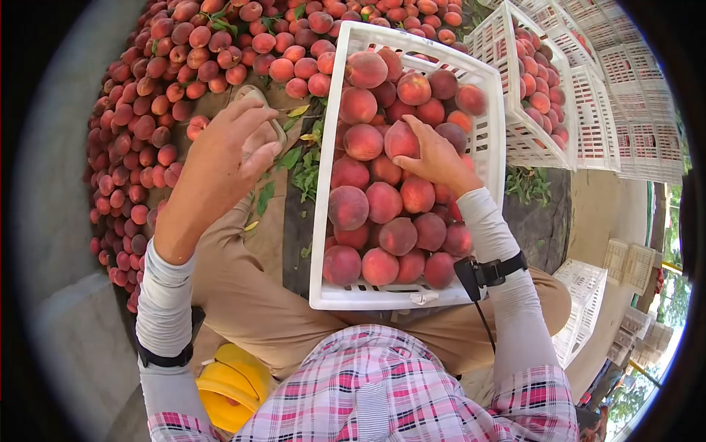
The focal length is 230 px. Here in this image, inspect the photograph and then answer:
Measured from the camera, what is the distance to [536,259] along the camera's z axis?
2.548 feet

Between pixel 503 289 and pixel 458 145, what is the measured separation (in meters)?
0.27

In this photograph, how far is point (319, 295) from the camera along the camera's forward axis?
0.35 meters

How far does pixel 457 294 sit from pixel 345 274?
22.0cm

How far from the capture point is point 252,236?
600 millimetres

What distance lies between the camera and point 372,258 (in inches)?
15.28

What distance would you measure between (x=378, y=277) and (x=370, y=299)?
42 millimetres

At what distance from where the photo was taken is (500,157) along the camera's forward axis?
0.36m

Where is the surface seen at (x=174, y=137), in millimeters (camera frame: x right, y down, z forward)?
(-579, -290, 510)

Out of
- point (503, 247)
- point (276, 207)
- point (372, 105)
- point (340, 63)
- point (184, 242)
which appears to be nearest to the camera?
point (184, 242)

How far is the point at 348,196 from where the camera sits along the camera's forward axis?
353mm

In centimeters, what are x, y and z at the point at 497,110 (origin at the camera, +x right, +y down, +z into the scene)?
(29.7, -24.0, 35.0)

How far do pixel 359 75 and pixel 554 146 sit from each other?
0.54m

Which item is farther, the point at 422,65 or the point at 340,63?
the point at 422,65

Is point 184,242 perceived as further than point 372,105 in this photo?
No

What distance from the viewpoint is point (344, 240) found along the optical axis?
1.387 ft

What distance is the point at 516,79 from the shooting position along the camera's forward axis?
345mm

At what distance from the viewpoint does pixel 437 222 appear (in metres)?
0.40

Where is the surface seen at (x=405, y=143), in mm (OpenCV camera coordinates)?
(87, -141, 357)

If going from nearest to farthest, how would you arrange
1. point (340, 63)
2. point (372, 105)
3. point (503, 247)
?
point (503, 247), point (340, 63), point (372, 105)

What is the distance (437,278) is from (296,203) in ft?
1.35

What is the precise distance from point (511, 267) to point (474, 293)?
0.08 m

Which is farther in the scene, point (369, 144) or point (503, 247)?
point (369, 144)
